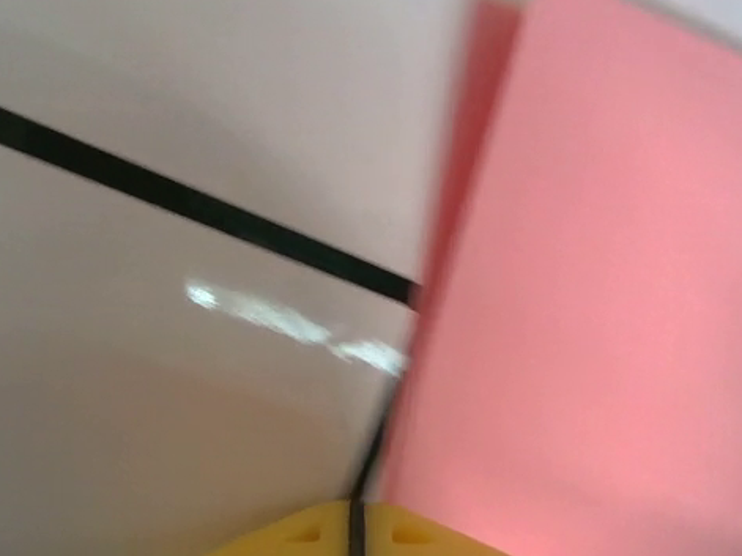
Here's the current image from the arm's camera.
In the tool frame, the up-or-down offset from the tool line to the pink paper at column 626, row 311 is 22 mm up.
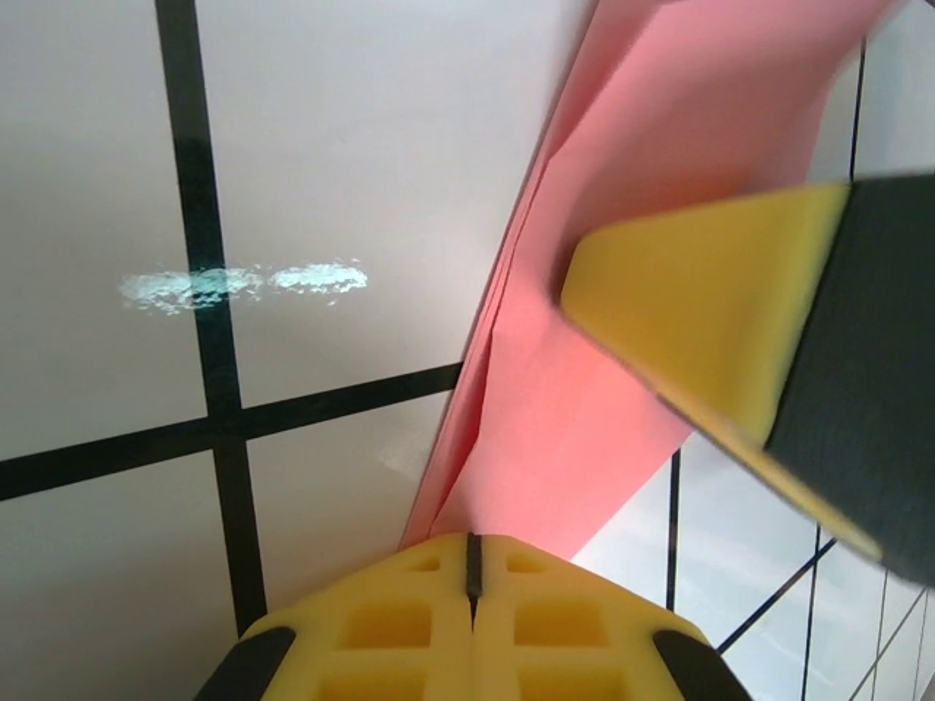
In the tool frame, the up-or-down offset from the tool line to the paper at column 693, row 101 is 66 mm up.
